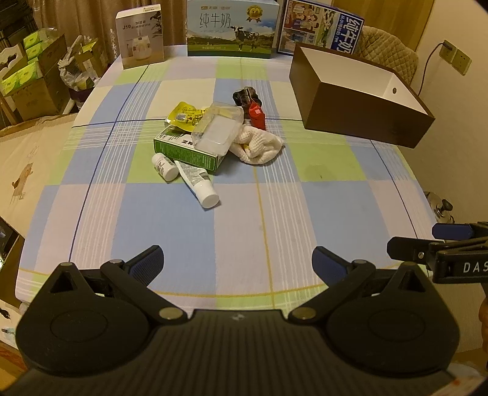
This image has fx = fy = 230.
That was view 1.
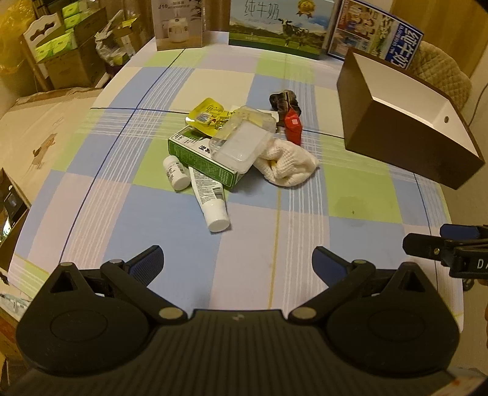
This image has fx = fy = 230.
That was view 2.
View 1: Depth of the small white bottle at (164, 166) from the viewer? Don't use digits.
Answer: fourteen inches
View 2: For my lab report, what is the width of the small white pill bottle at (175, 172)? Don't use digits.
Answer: one inch
